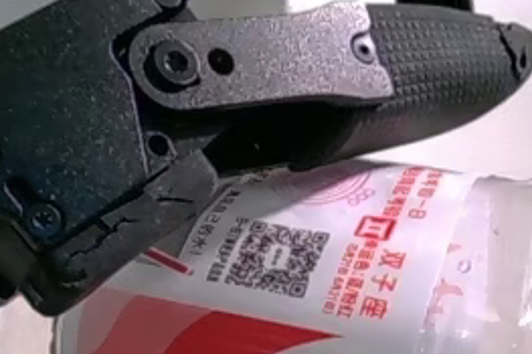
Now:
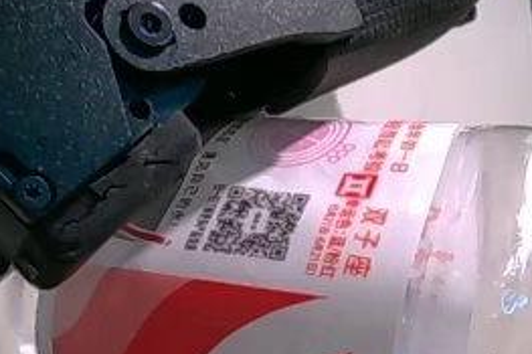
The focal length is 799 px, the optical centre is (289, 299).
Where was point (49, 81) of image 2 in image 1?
moved
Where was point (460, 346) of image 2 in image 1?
moved
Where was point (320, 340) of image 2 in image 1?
moved
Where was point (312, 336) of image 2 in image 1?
moved
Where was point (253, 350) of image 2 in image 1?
moved
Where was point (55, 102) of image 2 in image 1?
moved
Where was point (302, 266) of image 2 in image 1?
moved
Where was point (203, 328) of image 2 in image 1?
moved
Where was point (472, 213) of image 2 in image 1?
moved
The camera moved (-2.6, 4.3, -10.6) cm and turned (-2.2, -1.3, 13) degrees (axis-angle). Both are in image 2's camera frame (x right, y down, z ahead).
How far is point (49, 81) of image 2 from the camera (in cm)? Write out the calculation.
Match in image 1: it moved, so can't triangulate
Estimated depth: about 7.9 cm
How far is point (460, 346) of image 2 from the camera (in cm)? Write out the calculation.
Match in image 1: it moved, so can't triangulate
Estimated depth: about 8.3 cm
